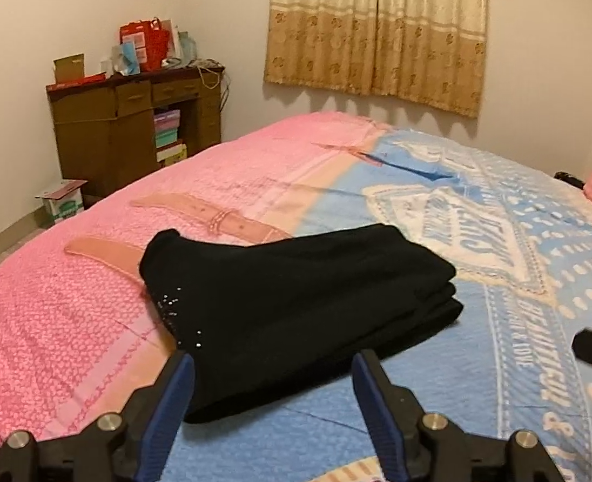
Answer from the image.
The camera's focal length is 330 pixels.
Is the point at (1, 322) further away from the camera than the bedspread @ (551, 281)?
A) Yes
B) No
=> B
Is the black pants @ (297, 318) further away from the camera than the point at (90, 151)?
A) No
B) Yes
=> A
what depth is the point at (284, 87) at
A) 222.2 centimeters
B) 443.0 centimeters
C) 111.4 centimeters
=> A
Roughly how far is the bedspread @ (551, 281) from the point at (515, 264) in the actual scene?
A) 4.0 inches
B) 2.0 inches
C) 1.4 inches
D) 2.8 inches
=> D
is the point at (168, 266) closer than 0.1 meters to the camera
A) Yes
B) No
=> B
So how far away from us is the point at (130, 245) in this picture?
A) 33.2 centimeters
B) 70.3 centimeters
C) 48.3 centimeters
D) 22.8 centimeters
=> A
